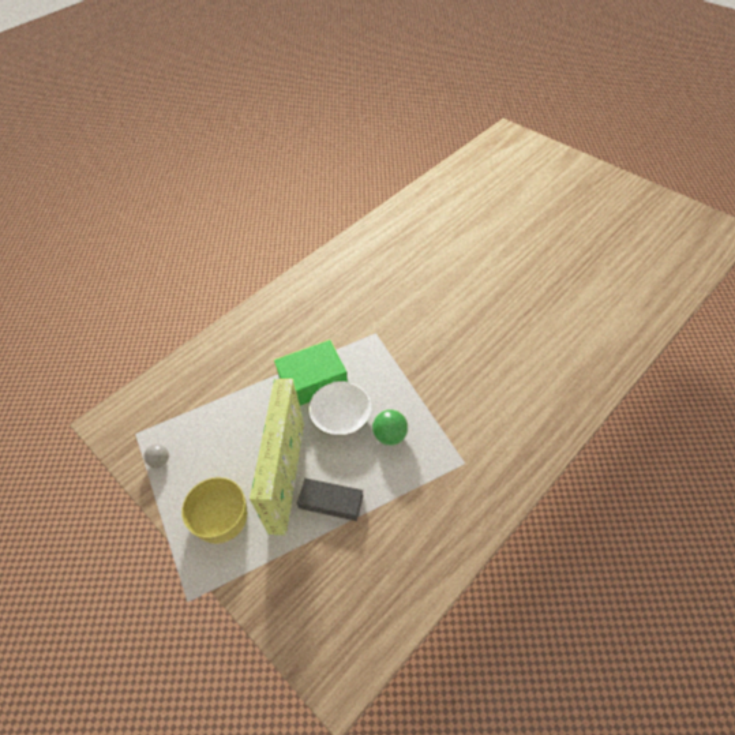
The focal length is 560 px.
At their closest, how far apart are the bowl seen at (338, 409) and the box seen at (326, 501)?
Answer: Approximately 3.4 in.
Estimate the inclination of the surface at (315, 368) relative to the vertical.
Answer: Approximately 90 degrees.
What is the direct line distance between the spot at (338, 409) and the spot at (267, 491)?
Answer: Approximately 11.0 in.
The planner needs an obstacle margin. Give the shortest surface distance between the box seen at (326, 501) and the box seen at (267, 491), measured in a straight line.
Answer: Approximately 0.5 in.
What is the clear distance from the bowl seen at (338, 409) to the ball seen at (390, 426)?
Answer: Approximately 0.4 in.
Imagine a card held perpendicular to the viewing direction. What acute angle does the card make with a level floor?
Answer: Approximately 37 degrees.
